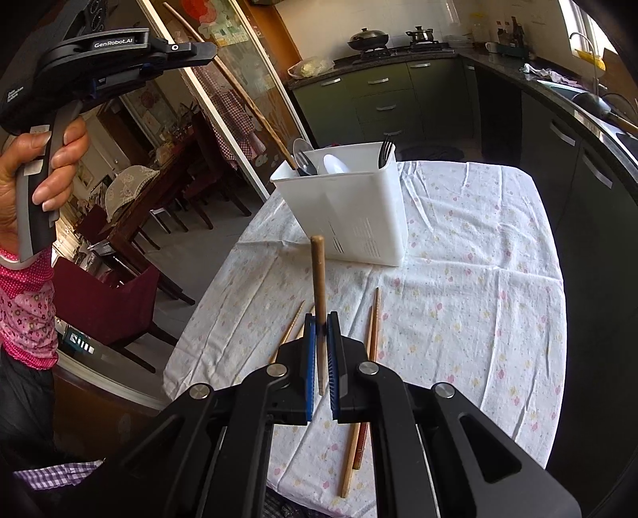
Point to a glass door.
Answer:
(223, 120)

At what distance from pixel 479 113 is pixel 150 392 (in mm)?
2871

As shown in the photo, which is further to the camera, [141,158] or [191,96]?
[141,158]

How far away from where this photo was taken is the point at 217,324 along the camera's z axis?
0.39 metres

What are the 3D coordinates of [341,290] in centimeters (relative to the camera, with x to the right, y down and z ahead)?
(3.4, 3.8, 33.8)

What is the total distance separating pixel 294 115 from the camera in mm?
1603

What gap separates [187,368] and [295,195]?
33.3cm

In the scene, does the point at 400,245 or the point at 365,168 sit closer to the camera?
the point at 365,168

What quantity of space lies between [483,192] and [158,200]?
1963 millimetres

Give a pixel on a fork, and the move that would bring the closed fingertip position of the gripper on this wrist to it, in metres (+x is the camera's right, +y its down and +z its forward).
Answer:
[385,150], offset (0.069, -0.153, 0.099)

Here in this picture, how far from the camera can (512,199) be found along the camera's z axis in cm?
30.7

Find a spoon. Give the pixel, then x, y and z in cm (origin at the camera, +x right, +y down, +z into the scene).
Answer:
(305, 157), at (-1.5, -13.5, 29.6)

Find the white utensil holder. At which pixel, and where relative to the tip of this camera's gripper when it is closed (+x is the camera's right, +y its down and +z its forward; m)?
(351, 215), offset (0.038, -0.090, 0.144)

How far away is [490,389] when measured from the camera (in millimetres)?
183

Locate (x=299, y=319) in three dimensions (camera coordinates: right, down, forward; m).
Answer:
(-0.024, 0.078, 0.334)

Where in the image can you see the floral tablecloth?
(479,303)

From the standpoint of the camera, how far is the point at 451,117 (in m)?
1.38

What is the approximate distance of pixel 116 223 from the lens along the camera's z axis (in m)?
1.31

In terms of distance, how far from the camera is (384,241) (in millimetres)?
288

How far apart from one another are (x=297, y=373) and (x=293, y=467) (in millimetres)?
231

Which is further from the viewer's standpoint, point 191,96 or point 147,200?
point 191,96

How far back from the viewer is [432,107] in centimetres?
137.0
